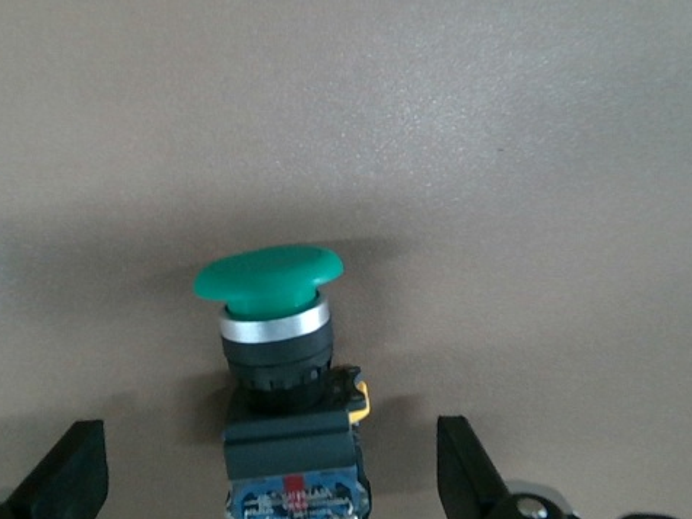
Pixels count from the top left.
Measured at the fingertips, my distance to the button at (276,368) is 1.3 in.
